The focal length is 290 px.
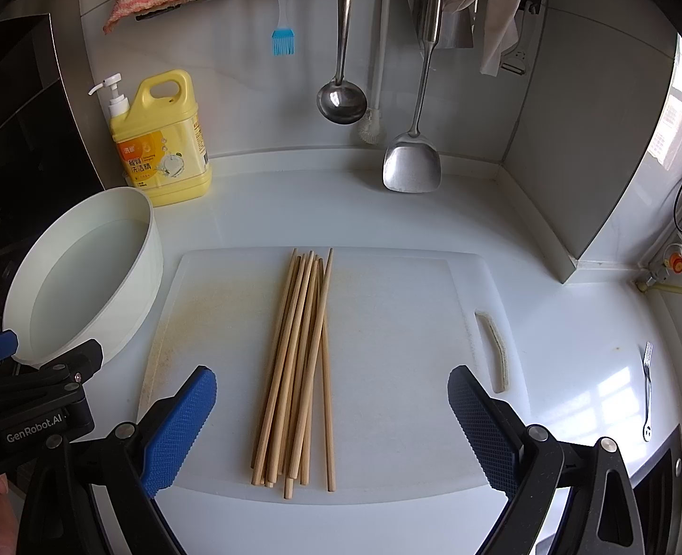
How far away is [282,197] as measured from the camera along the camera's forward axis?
0.428 metres

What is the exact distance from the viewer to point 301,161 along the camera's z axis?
47.1cm

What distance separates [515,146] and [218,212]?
545 mm

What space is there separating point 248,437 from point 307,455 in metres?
0.053

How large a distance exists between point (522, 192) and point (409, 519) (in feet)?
1.704

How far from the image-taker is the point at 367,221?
1.310ft

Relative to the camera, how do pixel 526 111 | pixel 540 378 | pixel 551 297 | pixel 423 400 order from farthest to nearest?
1. pixel 526 111
2. pixel 551 297
3. pixel 540 378
4. pixel 423 400

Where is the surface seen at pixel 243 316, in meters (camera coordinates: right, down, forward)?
(-0.100, 0.039, 0.285)

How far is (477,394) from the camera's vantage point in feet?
0.276

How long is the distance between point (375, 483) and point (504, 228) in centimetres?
41.2

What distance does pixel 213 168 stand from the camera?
454 mm

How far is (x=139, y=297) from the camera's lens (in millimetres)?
254

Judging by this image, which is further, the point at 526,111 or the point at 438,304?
the point at 526,111

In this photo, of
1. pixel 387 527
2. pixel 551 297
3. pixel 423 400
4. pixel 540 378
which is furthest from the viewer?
pixel 551 297

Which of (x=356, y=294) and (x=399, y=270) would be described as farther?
(x=399, y=270)

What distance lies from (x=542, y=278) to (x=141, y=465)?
1.546ft

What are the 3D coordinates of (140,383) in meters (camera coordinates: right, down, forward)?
(-0.209, 0.107, 0.236)

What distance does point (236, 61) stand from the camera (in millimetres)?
327

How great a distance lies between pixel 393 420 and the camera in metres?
0.227

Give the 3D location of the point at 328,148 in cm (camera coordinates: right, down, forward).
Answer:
(-2.0, -22.0, 46.1)

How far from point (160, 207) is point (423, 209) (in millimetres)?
435

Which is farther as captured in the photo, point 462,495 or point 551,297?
point 551,297

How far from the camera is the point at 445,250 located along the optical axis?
37.2cm
